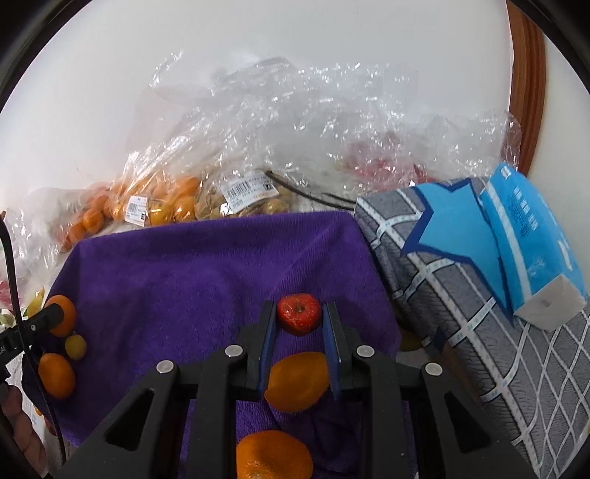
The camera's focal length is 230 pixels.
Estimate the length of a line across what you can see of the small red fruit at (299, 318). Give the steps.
Physical size ≈ 2.2 cm
Opposite edges: (299, 293), (299, 335)
Apparent size = 335 - 293 = 42 px
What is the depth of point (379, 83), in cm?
23.6
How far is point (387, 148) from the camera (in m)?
0.25
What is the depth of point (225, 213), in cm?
21.7
